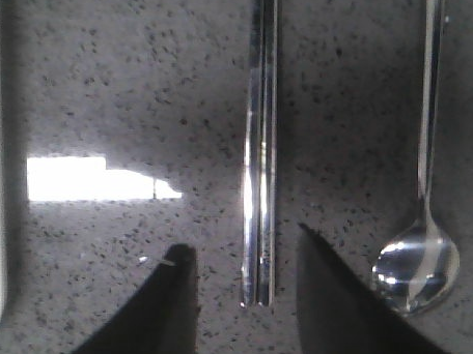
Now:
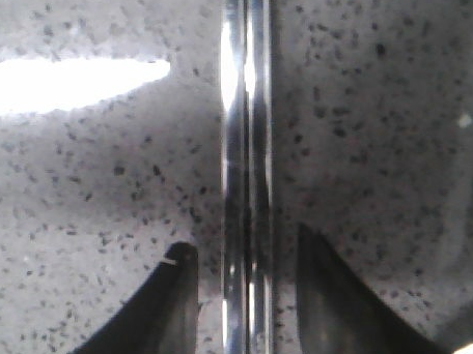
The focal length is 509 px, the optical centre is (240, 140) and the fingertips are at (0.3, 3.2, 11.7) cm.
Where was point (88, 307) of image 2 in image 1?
[153, 218]
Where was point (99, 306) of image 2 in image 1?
[160, 217]
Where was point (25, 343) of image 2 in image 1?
[107, 246]
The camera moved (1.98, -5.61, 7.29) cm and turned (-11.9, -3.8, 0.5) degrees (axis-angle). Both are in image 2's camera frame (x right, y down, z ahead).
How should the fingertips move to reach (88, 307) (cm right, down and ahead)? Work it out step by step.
Same point in image 1: (153, 218)
Lens distortion: small
With the camera's turn undone = (153, 218) rotated by (11.9, 3.8, -0.5) degrees = (188, 112)
Disparity in y = 112 - 307 = -195 px
Pixels from centre = 112 - 140 = -28 px
Depth = (focal length * move down - pixels from centre * move ahead) / disparity = (509 * (-5.61) - (-28) * 7.29) / (-195) = (-2855.49 - (-204.12)) / (-195) = -2651.37 / (-195) = 13.6 cm
Right of the camera = (x - centre x) * depth / focal length = (88 - 240) * 13.6 / 509 = -4.1 cm
Down from the camera = (y - centre y) * depth / focal length = (307 - 140) * 13.6 / 509 = 4.5 cm
From the fingertips = (right, down, depth) - fingertips = (-4.1, 4.5, 13.6) - (0.3, 3.2, 11.7) = (-4.4, 1.3, 1.9) cm
Would the fingertips close on that exact spot? maybe
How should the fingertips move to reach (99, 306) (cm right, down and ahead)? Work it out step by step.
Same point in image 1: (160, 217)
Lens distortion: small
With the camera's turn undone = (160, 217) rotated by (11.9, 3.8, -0.5) degrees = (195, 111)
Disparity in y = 111 - 306 = -195 px
Pixels from centre = 111 - 140 = -29 px
Depth = (focal length * move down - pixels from centre * move ahead) / disparity = (509 * (-5.61) - (-29) * 7.29) / (-195) = (-2855.49 - (-211.41)) / (-195) = -2644.08 / (-195) = 13.6 cm
Right of the camera = (x - centre x) * depth / focal length = (99 - 240) * 13.6 / 509 = -3.8 cm
Down from the camera = (y - centre y) * depth / focal length = (306 - 140) * 13.6 / 509 = 4.4 cm
From the fingertips = (right, down, depth) - fingertips = (-3.8, 4.4, 13.6) - (0.3, 3.2, 11.7) = (-4.1, 1.2, 1.9) cm
Would the fingertips close on that exact spot? maybe
